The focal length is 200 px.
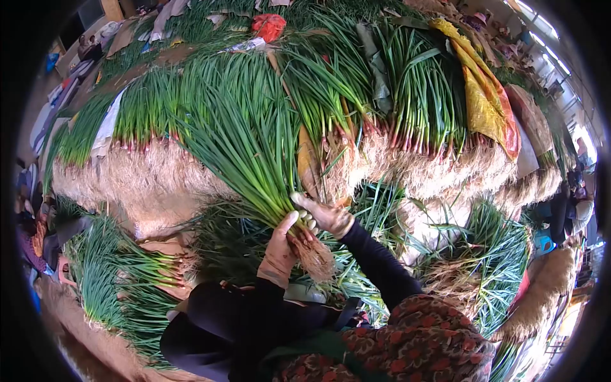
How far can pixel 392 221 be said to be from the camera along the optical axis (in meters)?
0.682

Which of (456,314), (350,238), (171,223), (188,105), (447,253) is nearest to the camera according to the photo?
(456,314)

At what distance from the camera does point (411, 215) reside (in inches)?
24.38

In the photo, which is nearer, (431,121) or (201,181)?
(431,121)

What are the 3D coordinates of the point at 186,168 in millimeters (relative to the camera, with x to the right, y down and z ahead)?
(-377, -70, 496)

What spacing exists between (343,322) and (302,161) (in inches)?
18.23

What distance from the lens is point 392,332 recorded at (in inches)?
7.38

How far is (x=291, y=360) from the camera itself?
0.699ft

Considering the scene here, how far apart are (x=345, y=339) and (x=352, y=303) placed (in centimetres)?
22.3

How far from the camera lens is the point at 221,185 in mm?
527

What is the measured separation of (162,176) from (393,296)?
73.9 cm

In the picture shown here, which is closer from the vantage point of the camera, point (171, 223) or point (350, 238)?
point (350, 238)

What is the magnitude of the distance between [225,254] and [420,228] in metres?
0.701

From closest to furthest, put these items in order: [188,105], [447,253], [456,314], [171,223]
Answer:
[456,314] → [188,105] → [447,253] → [171,223]

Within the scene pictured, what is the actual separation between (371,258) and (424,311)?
0.181 m

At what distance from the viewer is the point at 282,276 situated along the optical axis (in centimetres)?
35.7

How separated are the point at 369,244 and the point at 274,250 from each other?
7.69 inches

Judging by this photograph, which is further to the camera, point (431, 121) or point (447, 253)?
point (447, 253)

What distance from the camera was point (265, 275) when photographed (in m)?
0.350

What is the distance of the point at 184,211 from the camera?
0.697 m

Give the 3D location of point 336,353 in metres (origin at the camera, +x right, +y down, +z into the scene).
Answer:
(0.034, 0.233, 0.210)

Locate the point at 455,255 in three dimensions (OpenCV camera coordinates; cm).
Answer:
(55.8, 24.7, 58.2)

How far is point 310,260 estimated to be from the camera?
14.08 inches
